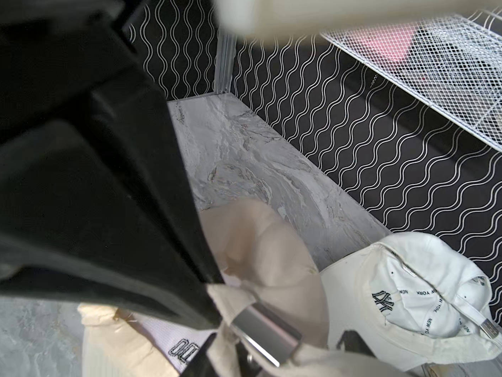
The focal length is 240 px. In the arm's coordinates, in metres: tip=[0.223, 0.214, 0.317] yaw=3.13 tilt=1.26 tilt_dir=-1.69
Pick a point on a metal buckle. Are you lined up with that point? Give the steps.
Metal buckle: at (264, 334)
Spot straight below the gripper: (287, 346)
Offset right in the image ≈ -0.014 m
Offset up in the image ≈ -0.004 m
Image right, in the arm's axes = (cos(yaw), sin(yaw)) = (cos(3.13), sin(3.13)) = (-1.000, 0.012)
Image up, in the arm's axes = (-sin(yaw), cos(yaw)) = (-0.012, -1.000)
Move = offset right × image right + offset up × image up = -0.014 × (-1.000, 0.012) + (-0.004) × (-0.012, -1.000) = (0.014, 0.004) m
Target = tip + move = (0.223, 0.214) + (0.014, 0.004) = (0.237, 0.218) m
Length of the move = √(0.014² + 0.004²) = 0.015 m
Lined up (within 0.02 m)? 0.015 < 0.02, so yes
